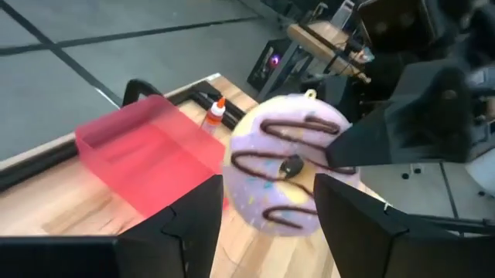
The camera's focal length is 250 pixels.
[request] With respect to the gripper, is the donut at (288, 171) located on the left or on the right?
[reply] right
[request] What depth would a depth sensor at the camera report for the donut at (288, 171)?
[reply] 14.4 centimetres
